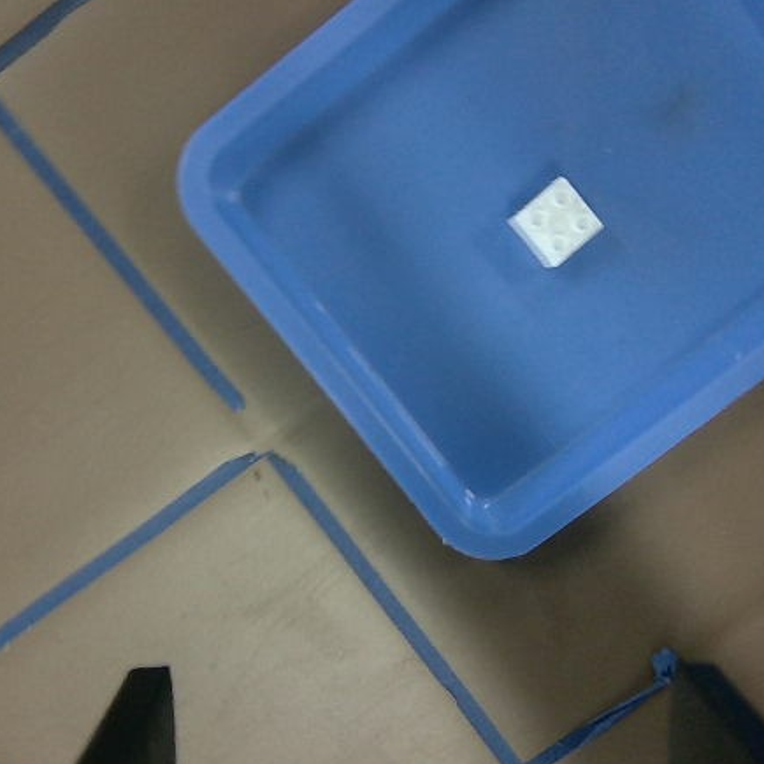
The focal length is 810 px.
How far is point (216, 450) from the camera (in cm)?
44.5
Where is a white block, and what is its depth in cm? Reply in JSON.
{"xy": [555, 222], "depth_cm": 41.2}
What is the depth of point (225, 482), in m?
0.45
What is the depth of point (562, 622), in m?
0.46
